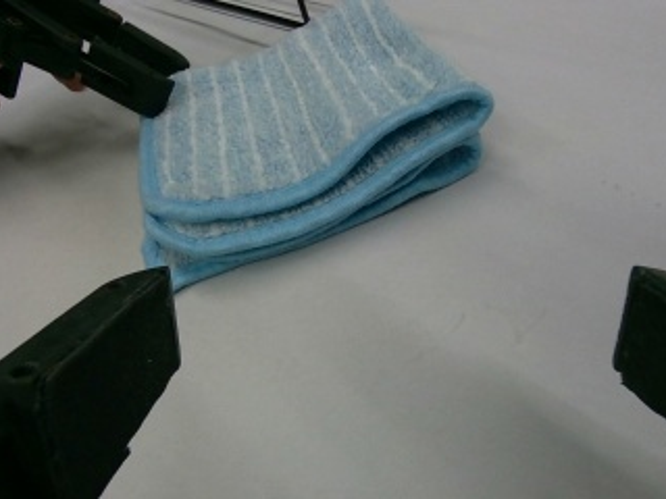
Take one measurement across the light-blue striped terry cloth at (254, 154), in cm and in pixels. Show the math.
Real size ≈ 13.6 cm
Endpoints: (143, 204), (449, 69)
Size in pixels = √((449 - 143)² + (204 - 69)²) = 334 px
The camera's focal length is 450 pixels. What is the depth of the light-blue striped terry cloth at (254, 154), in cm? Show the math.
Distance = focal length × real size / size in pixels = 450 × 13.6 / 334 = 18.3 cm
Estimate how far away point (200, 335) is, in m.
0.168
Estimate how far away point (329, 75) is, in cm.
21.2
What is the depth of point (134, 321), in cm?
7.4
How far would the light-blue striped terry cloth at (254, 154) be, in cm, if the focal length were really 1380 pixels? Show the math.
Distance = focal length × real size / size in pixels = 1380 × 13.6 / 334 = 56.2 cm
